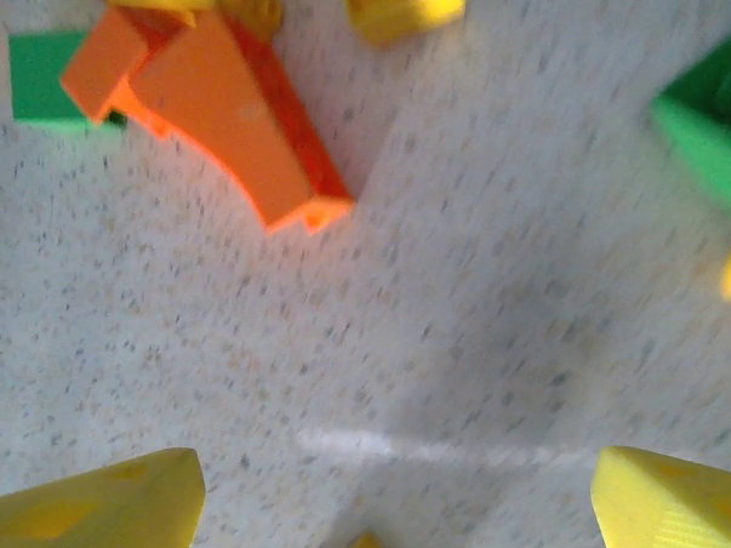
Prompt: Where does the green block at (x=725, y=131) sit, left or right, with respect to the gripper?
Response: right

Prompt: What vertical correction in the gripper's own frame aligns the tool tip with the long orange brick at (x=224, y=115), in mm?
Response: up: 59

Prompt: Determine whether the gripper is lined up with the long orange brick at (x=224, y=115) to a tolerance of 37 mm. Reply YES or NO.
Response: NO

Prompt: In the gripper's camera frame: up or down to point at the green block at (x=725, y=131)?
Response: up

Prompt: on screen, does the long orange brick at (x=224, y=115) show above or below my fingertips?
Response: above

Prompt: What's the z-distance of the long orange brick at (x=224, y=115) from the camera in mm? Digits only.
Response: 136

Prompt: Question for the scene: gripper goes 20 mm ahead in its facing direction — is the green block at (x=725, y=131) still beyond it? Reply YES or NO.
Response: YES

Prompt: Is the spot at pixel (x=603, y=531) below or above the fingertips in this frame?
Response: below

